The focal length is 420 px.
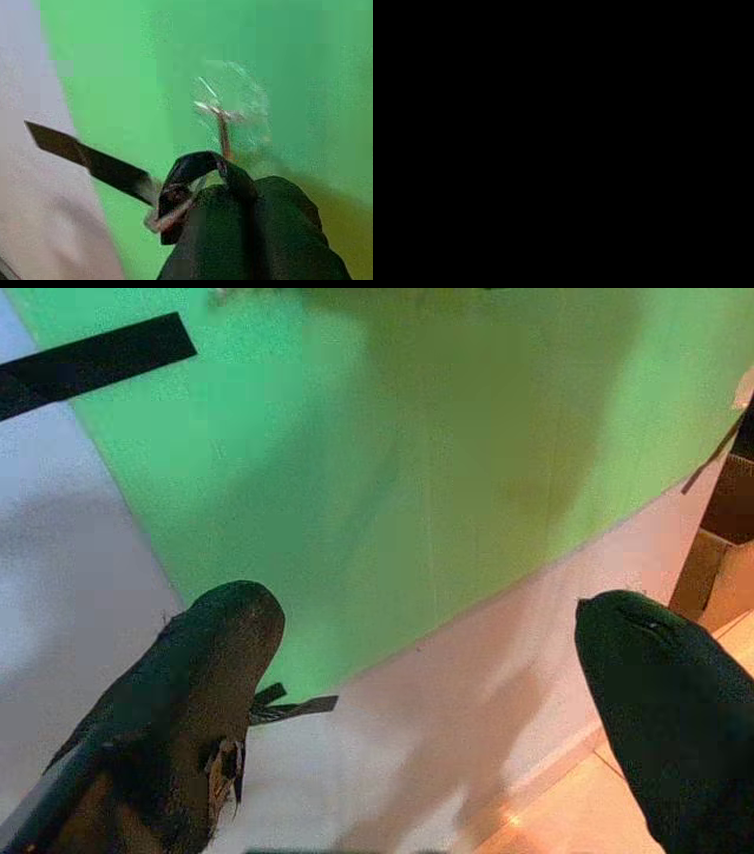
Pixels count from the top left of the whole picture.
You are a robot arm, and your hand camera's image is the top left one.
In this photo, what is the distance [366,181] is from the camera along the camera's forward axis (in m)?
0.092

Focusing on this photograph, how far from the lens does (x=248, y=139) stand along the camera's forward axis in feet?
0.373

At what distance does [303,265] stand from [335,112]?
3.9 cm

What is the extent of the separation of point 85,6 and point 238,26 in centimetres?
6.9

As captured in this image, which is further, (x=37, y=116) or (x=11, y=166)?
(x=11, y=166)

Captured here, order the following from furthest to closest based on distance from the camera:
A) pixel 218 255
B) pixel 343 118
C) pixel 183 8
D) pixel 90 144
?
pixel 90 144 > pixel 183 8 > pixel 343 118 > pixel 218 255

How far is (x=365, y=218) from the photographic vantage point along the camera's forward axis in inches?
3.79

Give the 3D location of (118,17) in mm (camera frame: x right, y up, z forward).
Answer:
(-21, 39, 135)

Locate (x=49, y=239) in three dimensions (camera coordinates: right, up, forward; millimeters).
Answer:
(-112, -82, 343)

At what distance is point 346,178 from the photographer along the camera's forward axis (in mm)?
95

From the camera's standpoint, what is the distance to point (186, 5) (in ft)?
0.363

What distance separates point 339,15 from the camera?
8.1 centimetres

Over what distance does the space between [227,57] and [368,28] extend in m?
0.038

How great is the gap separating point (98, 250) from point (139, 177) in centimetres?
10.9

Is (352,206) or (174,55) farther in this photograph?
(174,55)

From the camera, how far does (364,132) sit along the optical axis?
0.087m

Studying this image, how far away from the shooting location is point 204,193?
0.093m
